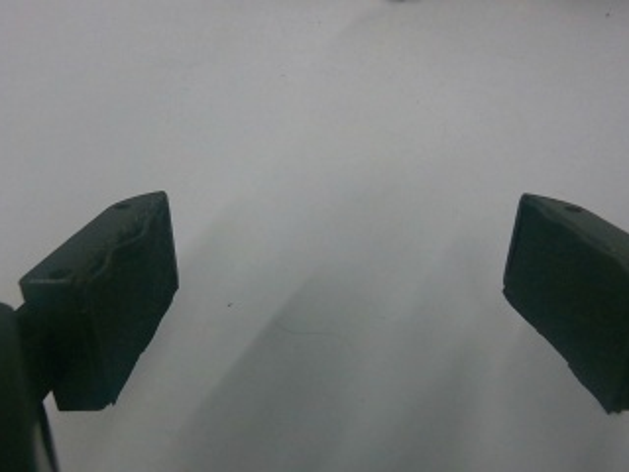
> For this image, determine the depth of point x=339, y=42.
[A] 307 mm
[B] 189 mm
[B]
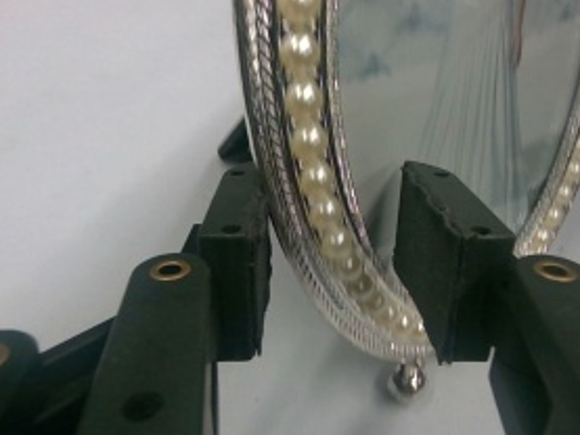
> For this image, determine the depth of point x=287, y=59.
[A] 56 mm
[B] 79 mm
[B]
